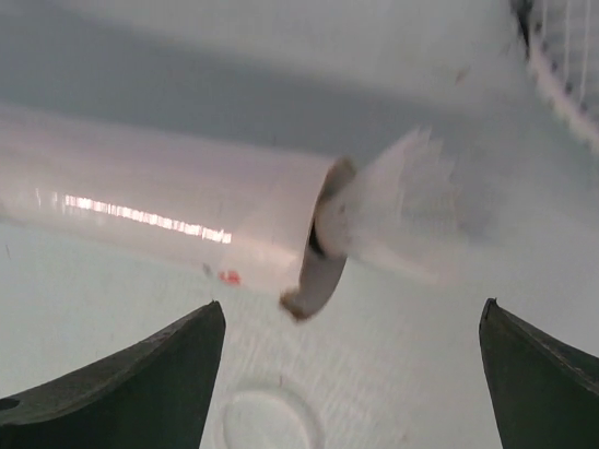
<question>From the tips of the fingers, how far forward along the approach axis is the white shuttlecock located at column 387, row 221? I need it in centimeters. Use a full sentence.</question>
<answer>For the fingertips to be even with the white shuttlecock located at column 387, row 221, the arm must advance 5 cm.</answer>
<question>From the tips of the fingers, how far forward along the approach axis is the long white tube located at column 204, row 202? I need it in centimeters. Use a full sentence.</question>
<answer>For the fingertips to be even with the long white tube located at column 204, row 202, the arm must advance 6 cm.</answer>
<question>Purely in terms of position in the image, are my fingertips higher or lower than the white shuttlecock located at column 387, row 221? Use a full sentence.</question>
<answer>In the image, the fingertips appear lower than the white shuttlecock located at column 387, row 221.</answer>
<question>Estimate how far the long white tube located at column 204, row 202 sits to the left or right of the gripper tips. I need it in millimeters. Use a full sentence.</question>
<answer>In the left-right direction, the long white tube located at column 204, row 202 is displaced from the claw by 58 mm left.</answer>
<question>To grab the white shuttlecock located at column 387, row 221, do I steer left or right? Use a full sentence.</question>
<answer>To reach the white shuttlecock located at column 387, row 221, the hand has to go right.</answer>
